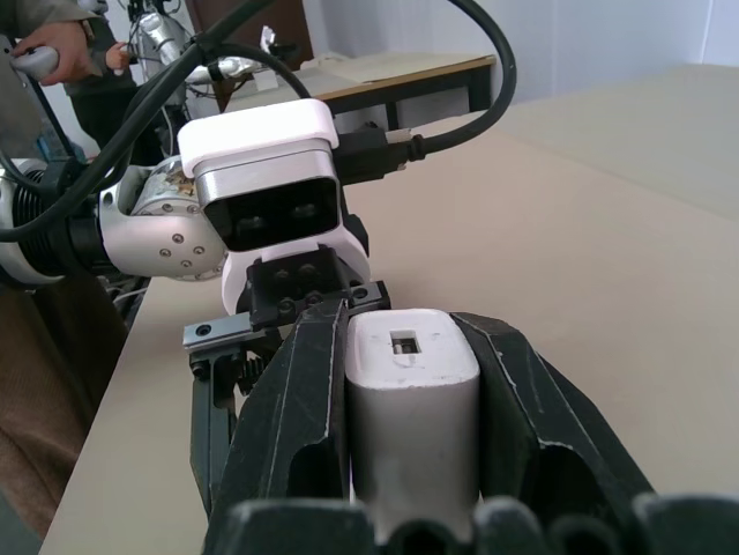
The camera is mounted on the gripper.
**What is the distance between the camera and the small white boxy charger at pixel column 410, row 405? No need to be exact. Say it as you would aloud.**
Seven centimetres

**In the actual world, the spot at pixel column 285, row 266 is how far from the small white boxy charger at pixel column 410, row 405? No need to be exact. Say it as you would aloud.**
Twelve centimetres

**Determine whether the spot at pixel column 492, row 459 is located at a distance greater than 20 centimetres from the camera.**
No

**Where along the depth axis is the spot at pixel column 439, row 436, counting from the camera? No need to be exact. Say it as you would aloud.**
Seven centimetres

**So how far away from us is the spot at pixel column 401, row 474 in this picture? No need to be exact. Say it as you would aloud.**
Seven centimetres

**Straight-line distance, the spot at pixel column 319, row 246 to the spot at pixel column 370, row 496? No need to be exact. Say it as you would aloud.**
Thirteen centimetres

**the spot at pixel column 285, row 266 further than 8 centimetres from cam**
Yes

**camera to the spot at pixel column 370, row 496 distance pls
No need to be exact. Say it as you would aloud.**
Eight centimetres

